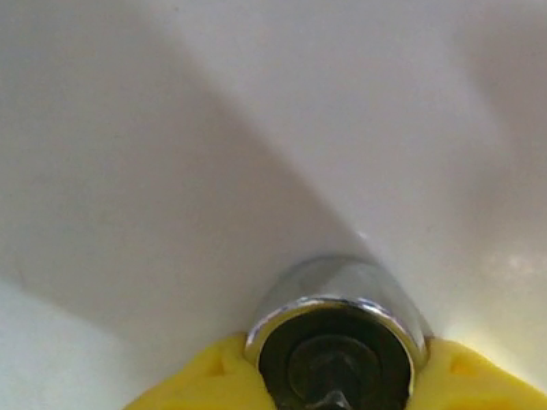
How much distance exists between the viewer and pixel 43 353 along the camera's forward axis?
0.10 meters

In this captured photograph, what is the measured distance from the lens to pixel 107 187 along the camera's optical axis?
83 mm

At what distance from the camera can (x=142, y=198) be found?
8.3cm

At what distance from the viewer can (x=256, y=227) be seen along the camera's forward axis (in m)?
0.08

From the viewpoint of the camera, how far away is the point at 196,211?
83 millimetres

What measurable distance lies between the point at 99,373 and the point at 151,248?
0.03 m

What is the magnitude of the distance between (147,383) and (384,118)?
63 millimetres

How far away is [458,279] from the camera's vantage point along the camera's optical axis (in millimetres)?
83

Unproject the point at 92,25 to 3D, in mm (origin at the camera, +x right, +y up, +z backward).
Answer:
(-24, 24, -73)

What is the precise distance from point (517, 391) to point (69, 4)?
0.08 m

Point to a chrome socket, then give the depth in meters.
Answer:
(334, 313), 0.078 meters

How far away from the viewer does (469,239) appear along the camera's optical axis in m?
0.08

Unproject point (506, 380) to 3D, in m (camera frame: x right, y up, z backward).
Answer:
(0.034, -0.025, -0.075)

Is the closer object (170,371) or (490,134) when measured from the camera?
(490,134)

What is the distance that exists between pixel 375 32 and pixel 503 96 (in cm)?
2.0

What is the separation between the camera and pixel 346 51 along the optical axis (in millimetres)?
70
